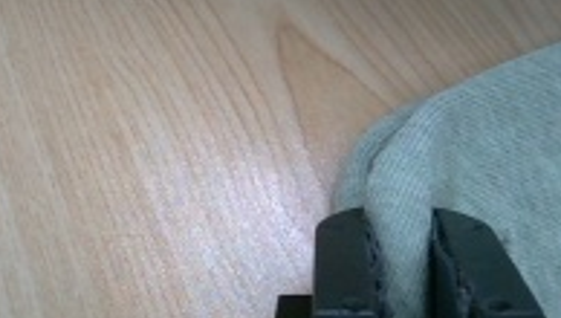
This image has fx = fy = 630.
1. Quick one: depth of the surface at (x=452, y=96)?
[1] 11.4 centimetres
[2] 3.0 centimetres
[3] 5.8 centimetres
[1] 11.4 centimetres
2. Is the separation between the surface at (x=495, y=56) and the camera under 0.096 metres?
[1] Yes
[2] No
[2] No
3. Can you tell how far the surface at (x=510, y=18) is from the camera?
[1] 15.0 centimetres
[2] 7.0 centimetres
[1] 15.0 centimetres
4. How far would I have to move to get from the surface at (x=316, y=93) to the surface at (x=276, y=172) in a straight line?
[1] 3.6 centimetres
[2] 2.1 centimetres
[2] 2.1 centimetres
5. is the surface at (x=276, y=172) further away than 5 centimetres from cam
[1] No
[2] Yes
[2] Yes
